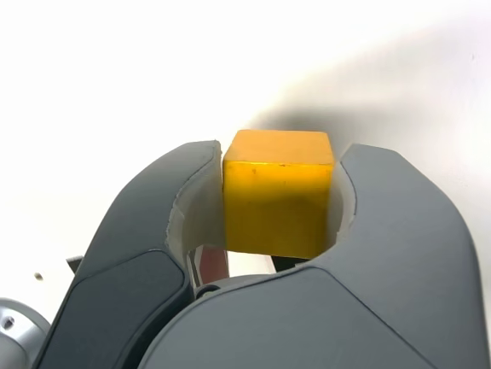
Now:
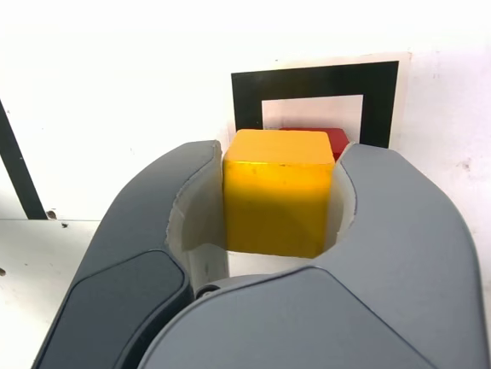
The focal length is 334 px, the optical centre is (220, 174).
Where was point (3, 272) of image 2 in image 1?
out of view
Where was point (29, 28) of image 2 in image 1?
hidden
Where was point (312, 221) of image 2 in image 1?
moved
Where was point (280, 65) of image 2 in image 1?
hidden
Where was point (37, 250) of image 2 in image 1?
out of view
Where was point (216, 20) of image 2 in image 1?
hidden
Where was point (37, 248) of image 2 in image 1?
out of view
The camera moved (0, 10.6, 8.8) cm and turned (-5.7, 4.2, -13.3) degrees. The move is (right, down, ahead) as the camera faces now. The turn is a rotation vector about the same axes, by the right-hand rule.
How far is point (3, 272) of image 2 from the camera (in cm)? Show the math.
Same point in image 1: out of view, so can't triangulate
Depth by eye ≈ 32.4 cm
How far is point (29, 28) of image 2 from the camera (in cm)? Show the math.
Same point in image 1: hidden, so can't triangulate
Depth by eye ≈ 21.4 cm
